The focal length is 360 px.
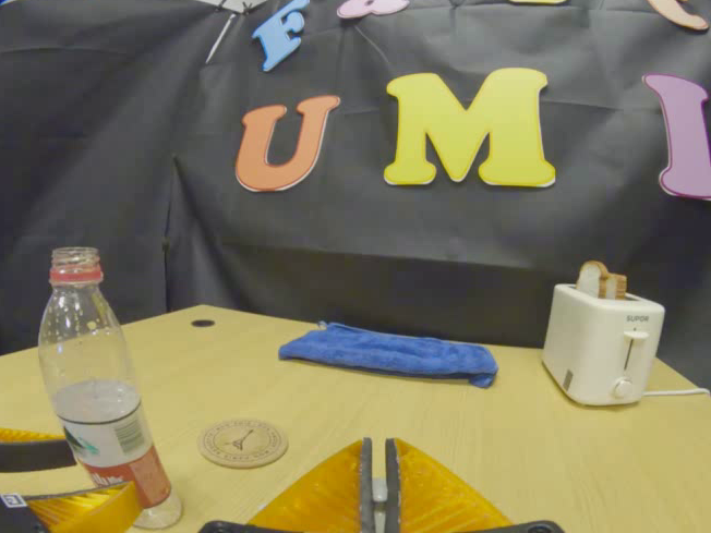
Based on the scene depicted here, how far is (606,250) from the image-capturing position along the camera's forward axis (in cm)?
52.5

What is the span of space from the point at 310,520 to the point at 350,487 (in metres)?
0.02

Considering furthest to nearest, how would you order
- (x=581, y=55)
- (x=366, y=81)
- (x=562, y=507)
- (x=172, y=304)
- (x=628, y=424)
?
(x=172, y=304), (x=366, y=81), (x=581, y=55), (x=628, y=424), (x=562, y=507)

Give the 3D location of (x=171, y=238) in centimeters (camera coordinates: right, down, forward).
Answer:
(-61.4, -11.6, 103.9)

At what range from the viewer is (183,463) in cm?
25.2

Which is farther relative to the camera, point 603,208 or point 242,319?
point 242,319

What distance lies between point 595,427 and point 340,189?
0.74m

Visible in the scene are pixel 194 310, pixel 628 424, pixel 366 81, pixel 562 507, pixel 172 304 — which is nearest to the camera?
pixel 562 507

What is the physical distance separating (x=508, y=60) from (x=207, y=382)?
36.72 inches

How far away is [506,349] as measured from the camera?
635 millimetres

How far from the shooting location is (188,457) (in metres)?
0.27

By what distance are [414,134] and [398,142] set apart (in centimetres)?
4.3

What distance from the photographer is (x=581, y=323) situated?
0.40m

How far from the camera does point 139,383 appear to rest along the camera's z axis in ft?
1.37

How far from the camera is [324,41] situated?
86.7cm

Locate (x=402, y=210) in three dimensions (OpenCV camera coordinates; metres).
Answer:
(0.100, -0.136, 0.730)

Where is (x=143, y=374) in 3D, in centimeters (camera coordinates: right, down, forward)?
(-34.0, 18.4, 44.9)

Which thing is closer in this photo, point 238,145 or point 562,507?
point 562,507

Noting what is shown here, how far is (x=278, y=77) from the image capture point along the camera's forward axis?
939 millimetres

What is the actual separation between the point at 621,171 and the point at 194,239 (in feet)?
3.71

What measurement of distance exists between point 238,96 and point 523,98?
0.90 metres

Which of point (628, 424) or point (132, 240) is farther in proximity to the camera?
point (132, 240)

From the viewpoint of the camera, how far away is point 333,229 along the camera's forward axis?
80.2 cm
